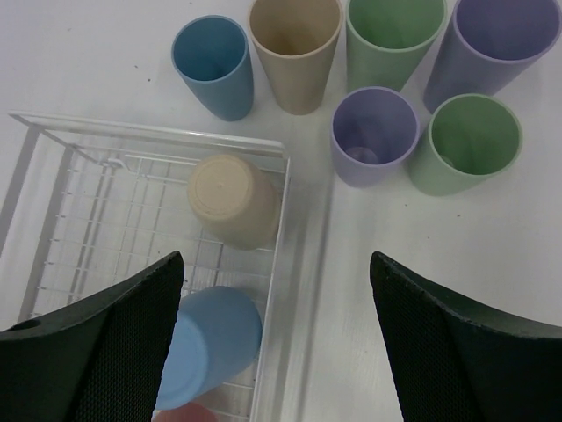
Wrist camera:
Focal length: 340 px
(1) If I'm looking into the lens and want the green cup seen at (471, 141) moved next to the blue cup seen at (212, 61), do I move it to my left or right?
A: right
B: left
Solution: A: right
(2) Could the gripper sweep through the whole right half of the photo and hit the small matte purple cup seen at (375, 125)?
A: yes
B: no
Solution: A: yes
(3) Putting the blue cup seen at (212, 61) into the spot the small matte purple cup seen at (375, 125) currently occupies means moving it which way in the image, left or right?
A: left
B: right
Solution: B: right
(4) Suppose the photo fades out column by column, beginning on the left. Is the green cup seen at (471, 141) gone before the middle of the picture?
A: no
B: yes
Solution: A: no
